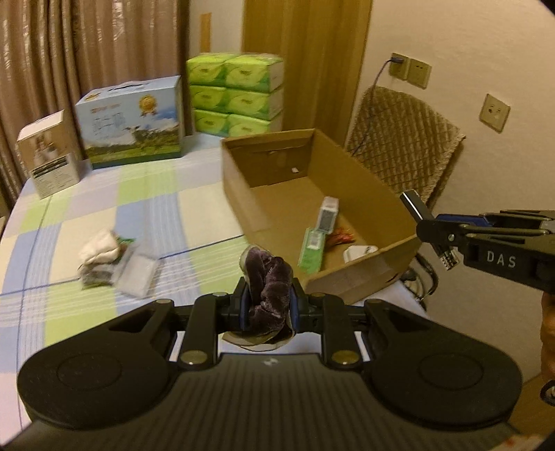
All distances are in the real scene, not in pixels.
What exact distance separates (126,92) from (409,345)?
0.696 metres

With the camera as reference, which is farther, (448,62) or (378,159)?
(378,159)

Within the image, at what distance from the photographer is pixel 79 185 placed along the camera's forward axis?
554 millimetres

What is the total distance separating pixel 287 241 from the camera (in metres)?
0.479

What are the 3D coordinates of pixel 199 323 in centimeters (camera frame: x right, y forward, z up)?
(-2.4, 8.1, -3.4)

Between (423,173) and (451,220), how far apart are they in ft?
2.143

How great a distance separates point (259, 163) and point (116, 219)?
33.5 centimetres

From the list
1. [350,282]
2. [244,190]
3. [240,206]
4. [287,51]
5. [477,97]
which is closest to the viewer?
[350,282]

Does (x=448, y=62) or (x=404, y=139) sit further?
(x=404, y=139)

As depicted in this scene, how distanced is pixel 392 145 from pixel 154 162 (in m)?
0.766

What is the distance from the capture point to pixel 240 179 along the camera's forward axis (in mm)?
394

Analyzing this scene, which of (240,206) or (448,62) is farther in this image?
(448,62)

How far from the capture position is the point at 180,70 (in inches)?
50.35

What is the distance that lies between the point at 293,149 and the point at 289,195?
0.105 metres

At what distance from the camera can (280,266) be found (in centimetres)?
14.5

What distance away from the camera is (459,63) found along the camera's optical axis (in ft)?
1.699

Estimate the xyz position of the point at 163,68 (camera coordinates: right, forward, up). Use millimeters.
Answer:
(-629, 1235, 895)

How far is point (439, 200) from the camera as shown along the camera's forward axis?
2.508 feet

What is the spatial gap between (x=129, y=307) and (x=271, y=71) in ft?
1.968

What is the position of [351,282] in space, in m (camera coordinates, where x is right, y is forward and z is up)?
(0.102, 0.314, -0.079)

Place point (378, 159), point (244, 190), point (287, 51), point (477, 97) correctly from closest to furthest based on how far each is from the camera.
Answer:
point (244, 190), point (477, 97), point (287, 51), point (378, 159)

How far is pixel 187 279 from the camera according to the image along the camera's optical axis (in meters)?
0.403

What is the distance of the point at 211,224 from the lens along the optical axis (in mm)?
497
